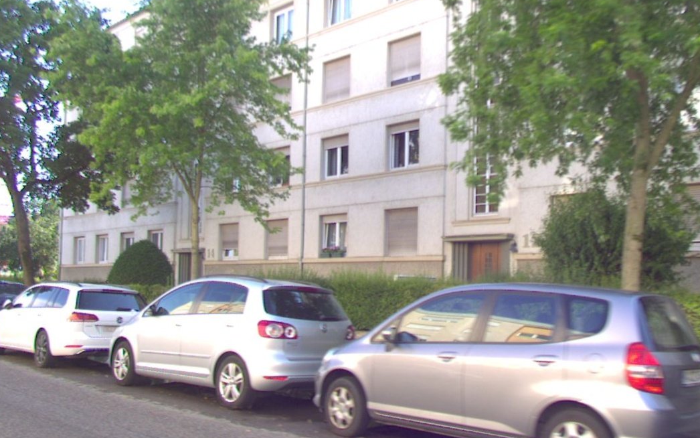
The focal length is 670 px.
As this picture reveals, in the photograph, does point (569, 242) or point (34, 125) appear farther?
point (34, 125)

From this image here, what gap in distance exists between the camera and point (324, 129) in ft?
88.8

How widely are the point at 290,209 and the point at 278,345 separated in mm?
20675

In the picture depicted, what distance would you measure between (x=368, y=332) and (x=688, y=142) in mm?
7813

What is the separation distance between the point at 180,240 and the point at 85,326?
23.6 m

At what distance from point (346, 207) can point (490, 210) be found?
634cm

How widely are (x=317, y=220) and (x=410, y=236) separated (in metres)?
4.88

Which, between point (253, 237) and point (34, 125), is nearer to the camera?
point (34, 125)

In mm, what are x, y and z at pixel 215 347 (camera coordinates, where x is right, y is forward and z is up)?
(-1599, 8097, -1511)

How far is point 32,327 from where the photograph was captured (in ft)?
39.3

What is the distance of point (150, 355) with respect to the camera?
30.0 feet

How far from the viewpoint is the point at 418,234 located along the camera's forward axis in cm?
2300

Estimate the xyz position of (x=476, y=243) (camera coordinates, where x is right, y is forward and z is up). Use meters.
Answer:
(4.21, 21.95, -0.79)

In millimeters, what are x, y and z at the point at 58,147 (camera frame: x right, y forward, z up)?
(-10654, 25749, 2520)

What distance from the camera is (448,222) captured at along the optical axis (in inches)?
877

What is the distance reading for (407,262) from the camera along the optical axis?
23.3 m

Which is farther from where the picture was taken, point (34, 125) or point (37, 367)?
point (34, 125)

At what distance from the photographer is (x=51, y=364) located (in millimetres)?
11235

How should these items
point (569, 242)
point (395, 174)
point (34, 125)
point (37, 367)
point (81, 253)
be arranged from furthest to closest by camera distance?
point (81, 253)
point (34, 125)
point (395, 174)
point (569, 242)
point (37, 367)

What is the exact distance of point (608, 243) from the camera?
1261 centimetres

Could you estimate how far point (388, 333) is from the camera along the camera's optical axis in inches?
246

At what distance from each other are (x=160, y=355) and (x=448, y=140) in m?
15.4

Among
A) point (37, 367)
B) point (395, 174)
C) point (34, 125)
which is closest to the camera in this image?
point (37, 367)
